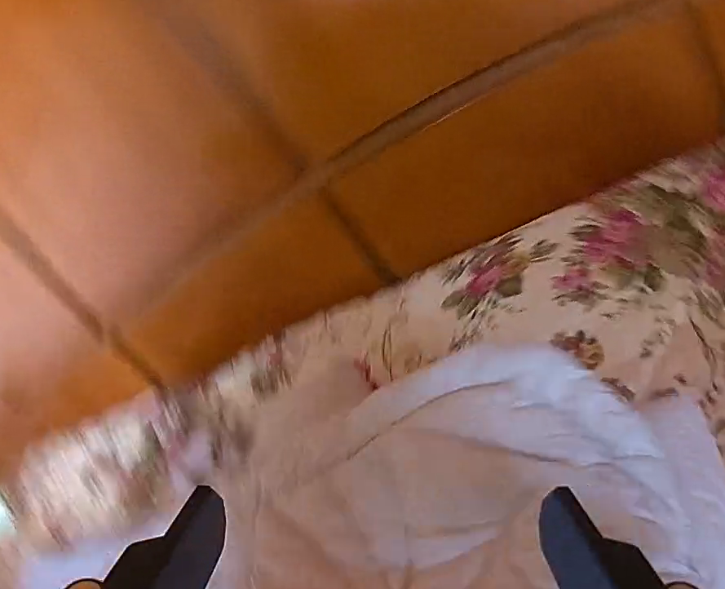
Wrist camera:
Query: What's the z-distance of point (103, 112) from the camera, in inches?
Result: 18.1in
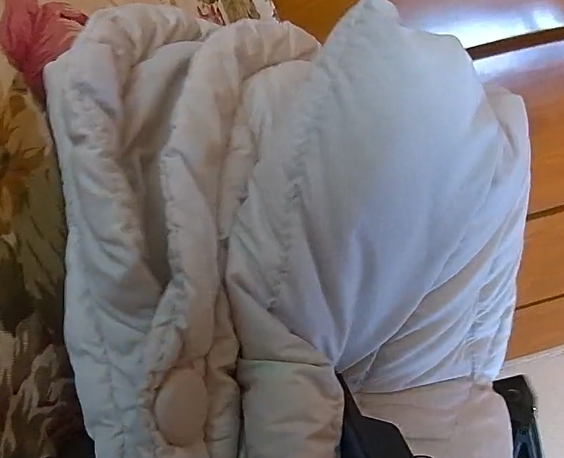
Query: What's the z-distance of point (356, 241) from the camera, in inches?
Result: 4.1in
